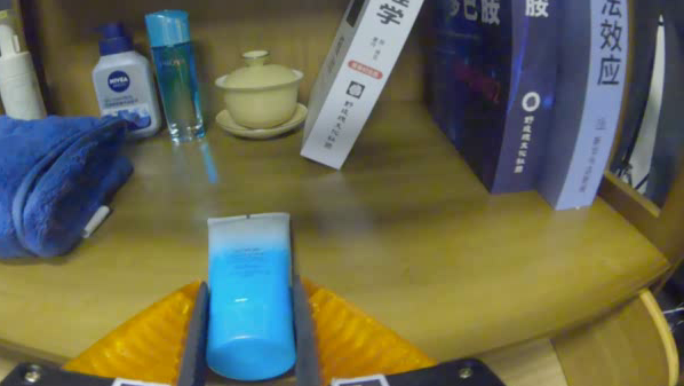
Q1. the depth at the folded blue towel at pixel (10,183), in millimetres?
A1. 152 millimetres

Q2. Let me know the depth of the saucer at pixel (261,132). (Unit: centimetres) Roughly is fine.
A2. 33 centimetres

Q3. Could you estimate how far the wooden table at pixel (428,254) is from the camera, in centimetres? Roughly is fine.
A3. 20 centimetres

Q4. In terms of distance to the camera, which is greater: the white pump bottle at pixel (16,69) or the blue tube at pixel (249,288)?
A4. The white pump bottle

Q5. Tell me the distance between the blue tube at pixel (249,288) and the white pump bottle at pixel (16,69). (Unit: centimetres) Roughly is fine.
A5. 36 centimetres

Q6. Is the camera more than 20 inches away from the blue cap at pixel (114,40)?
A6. No

